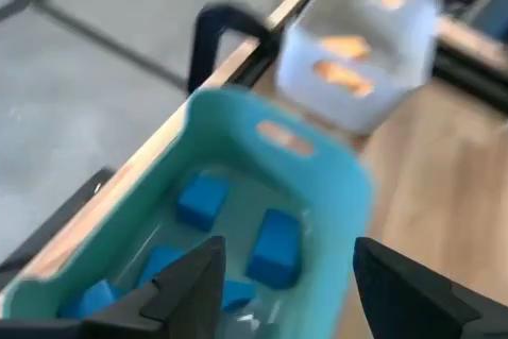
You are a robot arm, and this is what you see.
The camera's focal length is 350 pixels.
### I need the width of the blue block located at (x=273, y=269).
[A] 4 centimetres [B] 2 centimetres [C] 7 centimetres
[A]

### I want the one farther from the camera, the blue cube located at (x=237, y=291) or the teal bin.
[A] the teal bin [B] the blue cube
[A]

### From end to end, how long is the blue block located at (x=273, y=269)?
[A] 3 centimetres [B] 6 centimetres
[B]

